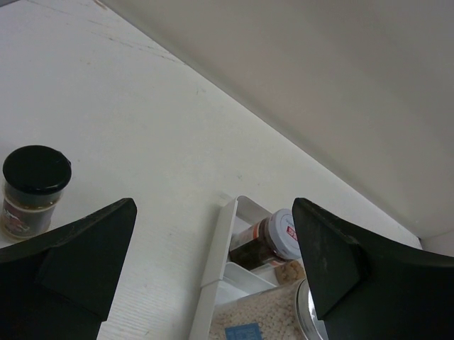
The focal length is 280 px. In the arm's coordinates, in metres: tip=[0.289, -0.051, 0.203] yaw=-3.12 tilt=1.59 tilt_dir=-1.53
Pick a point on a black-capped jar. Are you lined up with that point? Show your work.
Black-capped jar: pixel (37, 170)
Where the gripper would land if lowered vertically: (101, 295)
Offset right in the image ≈ -0.089 m
Offset up in the image ≈ 0.041 m
Image right, in the arm's axes = (cos(yaw), sin(yaw)) = (cos(-3.12), sin(-3.12)) = (-1.000, -0.022)
Image up, in the arm's axes = (-sin(yaw), cos(yaw)) = (0.022, -1.000)
Move = offset right × image right + offset up × image up = -0.089 × (-1.000, -0.022) + 0.041 × (0.022, -1.000) = (0.090, -0.039) m
New position = tip + move = (0.289, -0.051) + (0.090, -0.039) = (0.379, -0.090) m
Length of the move = √(0.090² + (-0.039)²) = 0.098 m
Lined up (within 0.02 m)? 0.098 ≥ 0.02, so no
